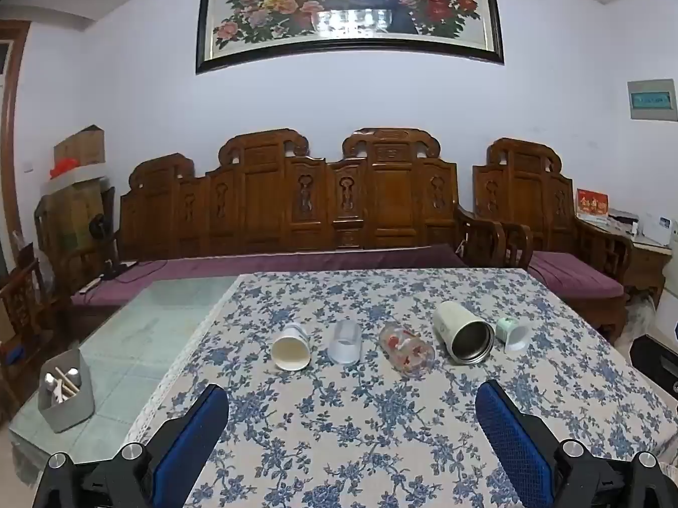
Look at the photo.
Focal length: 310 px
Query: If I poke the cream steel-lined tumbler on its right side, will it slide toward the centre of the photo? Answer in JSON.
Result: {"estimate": "yes"}
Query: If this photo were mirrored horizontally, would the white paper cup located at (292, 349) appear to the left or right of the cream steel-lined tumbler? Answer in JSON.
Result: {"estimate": "right"}
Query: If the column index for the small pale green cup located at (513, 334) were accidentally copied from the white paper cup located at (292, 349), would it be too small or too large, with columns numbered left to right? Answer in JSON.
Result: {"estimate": "too small"}
